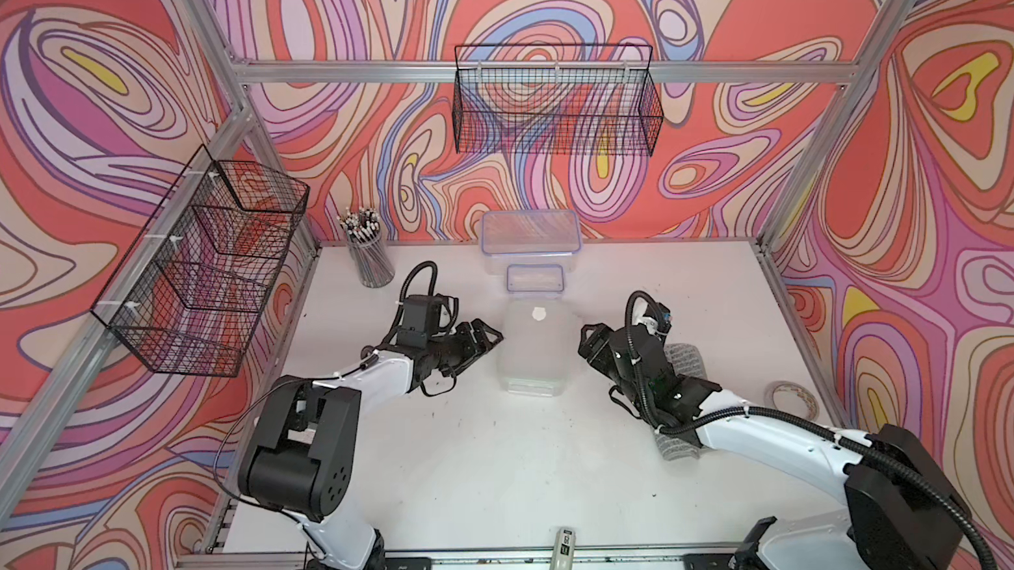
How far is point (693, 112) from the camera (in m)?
1.01
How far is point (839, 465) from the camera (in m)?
0.46
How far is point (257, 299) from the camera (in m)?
0.72
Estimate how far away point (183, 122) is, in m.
0.80
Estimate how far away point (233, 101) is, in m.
0.93
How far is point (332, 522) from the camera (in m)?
0.54
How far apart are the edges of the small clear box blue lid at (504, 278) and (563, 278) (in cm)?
14.0
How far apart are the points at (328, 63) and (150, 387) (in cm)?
64.3
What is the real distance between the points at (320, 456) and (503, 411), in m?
0.50
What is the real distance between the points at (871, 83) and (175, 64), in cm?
123.8
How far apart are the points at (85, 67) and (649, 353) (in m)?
0.82
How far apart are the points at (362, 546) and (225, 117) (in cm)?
80.7
